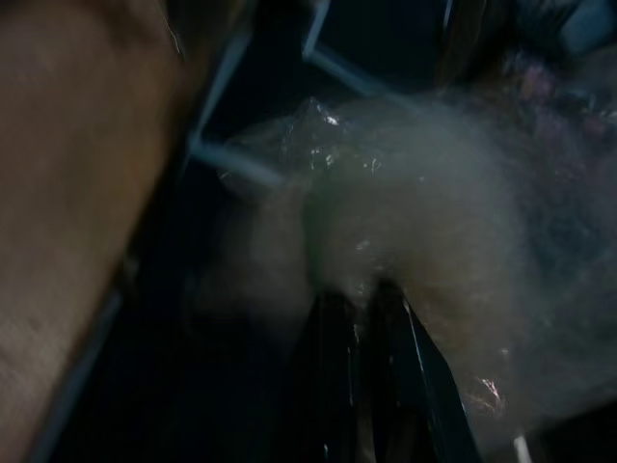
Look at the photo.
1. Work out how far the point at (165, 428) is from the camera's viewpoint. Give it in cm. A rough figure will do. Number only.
72
